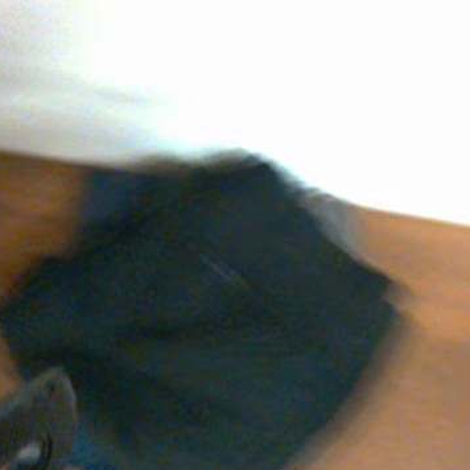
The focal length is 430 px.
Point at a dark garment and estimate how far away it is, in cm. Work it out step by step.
Position in the image: (209, 317)
Endpoints: (92, 437), (308, 214)
Span in pixels = √((308 − 92)² + (437 − 214)²) = 310 px
Actual span ≈ 27.6 cm
Depth = focal length × actual span ÷ span in pixels = 430 × 27.6 ÷ 310 = 38.3 cm
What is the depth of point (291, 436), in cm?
36.0
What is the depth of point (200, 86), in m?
0.385
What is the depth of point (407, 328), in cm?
45.6
